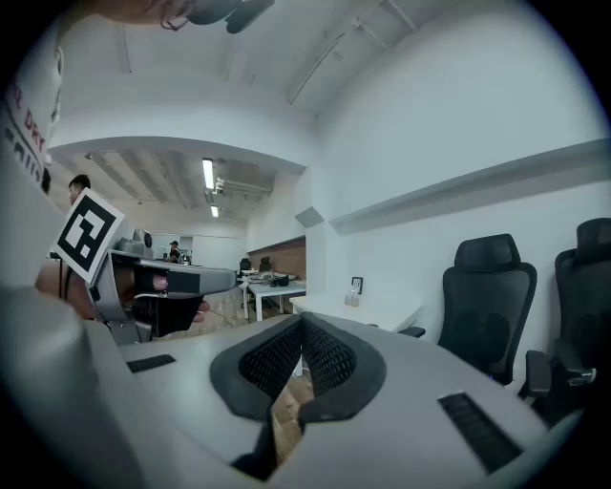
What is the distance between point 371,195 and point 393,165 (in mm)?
266

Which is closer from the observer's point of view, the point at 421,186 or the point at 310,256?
the point at 421,186

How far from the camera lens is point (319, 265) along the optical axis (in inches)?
58.88

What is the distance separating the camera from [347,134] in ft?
3.98

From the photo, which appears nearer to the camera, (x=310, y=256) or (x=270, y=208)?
(x=310, y=256)

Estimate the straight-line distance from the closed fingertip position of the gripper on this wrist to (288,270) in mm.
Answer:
2546

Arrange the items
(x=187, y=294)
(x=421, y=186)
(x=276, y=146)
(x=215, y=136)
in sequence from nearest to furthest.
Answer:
(x=187, y=294)
(x=421, y=186)
(x=215, y=136)
(x=276, y=146)

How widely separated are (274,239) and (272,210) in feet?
2.39

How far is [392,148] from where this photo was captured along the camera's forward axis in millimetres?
831

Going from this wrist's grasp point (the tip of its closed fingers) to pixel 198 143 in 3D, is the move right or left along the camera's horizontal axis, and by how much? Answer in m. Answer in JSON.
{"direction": "left", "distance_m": 1.000}

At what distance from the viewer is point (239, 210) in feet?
16.86

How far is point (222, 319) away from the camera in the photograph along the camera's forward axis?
2.22 metres

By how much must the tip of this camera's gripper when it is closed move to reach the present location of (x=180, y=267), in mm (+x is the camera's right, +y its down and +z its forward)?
(-112, -29, 9)

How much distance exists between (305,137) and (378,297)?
1.94 metres

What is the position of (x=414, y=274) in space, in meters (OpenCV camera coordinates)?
(0.766, 0.217, 0.839)

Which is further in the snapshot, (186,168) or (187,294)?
(186,168)

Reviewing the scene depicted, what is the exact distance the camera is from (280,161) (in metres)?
1.44

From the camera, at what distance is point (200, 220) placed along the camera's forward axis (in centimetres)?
504.7

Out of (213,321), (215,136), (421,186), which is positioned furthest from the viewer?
(213,321)

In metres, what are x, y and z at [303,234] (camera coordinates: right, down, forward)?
(-0.003, -0.120, 1.995)

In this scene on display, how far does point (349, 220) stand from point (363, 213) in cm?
21.0

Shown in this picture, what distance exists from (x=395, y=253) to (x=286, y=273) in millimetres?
2024

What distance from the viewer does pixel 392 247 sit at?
100.3 centimetres

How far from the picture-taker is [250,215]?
5.55 metres

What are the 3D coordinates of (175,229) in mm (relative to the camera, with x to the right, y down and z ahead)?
(-5000, -524, 4552)

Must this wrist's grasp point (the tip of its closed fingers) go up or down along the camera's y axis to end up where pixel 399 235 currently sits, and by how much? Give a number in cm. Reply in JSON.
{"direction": "up", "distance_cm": 11.0}

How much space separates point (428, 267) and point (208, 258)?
20.705 feet
